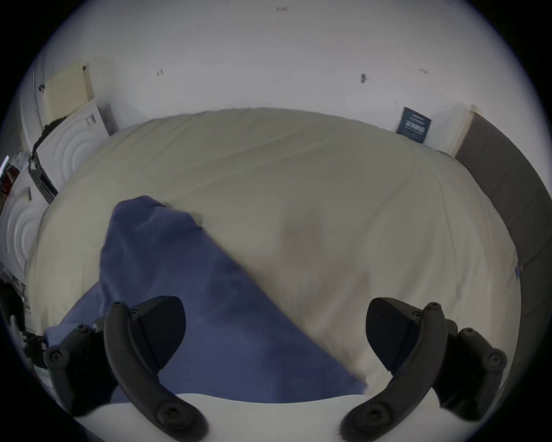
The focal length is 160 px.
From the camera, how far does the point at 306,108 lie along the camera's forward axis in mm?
601

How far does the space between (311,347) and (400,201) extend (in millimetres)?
263

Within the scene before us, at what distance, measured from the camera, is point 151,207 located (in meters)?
0.21

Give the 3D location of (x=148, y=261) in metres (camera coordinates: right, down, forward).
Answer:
(-0.160, 0.051, 0.160)

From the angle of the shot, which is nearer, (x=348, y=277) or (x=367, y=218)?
(x=348, y=277)

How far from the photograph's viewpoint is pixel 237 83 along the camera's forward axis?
0.55 meters

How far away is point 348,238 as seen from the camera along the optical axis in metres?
0.19

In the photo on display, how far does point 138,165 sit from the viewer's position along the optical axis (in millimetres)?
307

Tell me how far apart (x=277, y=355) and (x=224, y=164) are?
0.29 meters

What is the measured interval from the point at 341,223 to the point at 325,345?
147mm

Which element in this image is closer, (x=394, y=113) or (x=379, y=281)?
(x=379, y=281)

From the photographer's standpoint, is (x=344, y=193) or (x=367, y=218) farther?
(x=344, y=193)

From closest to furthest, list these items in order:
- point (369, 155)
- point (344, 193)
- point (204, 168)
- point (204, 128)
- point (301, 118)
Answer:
point (344, 193)
point (204, 168)
point (369, 155)
point (204, 128)
point (301, 118)

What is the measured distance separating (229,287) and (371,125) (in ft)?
2.46

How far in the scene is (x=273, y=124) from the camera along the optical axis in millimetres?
412

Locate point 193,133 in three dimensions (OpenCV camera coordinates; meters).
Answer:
(-0.245, -0.260, 0.398)

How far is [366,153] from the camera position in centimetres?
32.6

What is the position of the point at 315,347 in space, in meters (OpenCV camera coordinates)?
(0.037, 0.117, 0.119)

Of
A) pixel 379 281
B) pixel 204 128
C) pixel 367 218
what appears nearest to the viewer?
pixel 379 281

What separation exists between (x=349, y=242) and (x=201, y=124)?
0.55 m

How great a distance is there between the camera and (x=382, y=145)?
370mm

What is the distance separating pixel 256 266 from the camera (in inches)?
6.69

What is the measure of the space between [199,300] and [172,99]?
3.302 feet
